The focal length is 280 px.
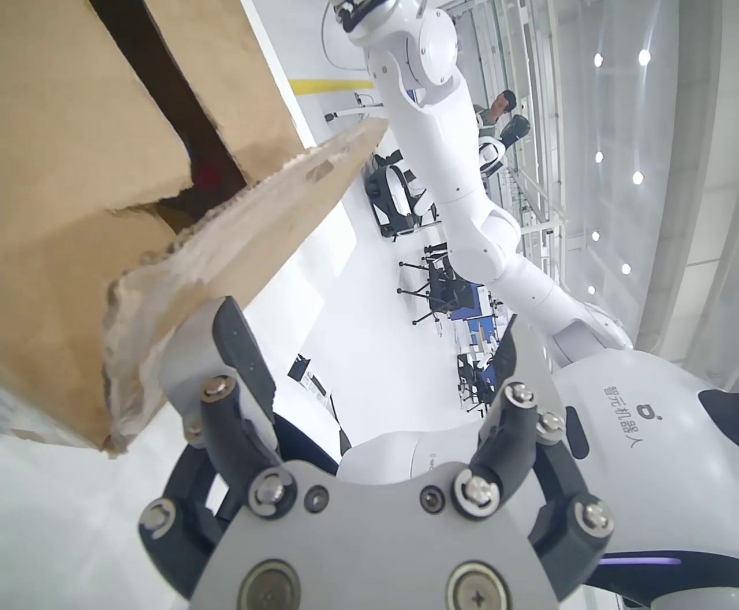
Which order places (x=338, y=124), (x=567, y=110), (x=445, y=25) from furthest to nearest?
(x=567, y=110)
(x=338, y=124)
(x=445, y=25)

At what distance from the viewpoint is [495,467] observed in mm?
65

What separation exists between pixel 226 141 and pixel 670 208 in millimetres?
6010

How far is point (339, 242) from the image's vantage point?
0.710 m

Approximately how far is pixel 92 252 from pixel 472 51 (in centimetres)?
696.5

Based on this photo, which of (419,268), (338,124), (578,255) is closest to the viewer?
(338,124)

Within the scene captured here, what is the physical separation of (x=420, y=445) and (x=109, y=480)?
42.6cm

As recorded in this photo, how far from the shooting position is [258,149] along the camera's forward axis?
23.0 centimetres

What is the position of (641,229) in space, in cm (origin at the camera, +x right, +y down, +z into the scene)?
(452.5, -130.3, 443.6)

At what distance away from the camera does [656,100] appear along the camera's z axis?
3563 mm

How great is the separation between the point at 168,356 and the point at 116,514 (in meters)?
0.259

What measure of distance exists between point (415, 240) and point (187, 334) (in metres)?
4.207

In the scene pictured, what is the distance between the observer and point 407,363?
2.937m

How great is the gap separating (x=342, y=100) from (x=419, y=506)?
327.3cm

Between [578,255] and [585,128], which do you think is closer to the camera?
[585,128]

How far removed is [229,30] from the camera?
212 millimetres

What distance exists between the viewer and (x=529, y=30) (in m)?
4.246

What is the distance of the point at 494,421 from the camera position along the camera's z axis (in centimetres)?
8.1

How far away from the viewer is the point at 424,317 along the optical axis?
12.021ft

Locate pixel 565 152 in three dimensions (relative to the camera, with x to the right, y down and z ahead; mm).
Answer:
(3632, -2930, 5095)

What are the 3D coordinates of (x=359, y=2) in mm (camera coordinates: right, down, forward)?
(-17, -305, 257)

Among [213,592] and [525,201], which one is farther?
[525,201]

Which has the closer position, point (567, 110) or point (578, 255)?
point (567, 110)
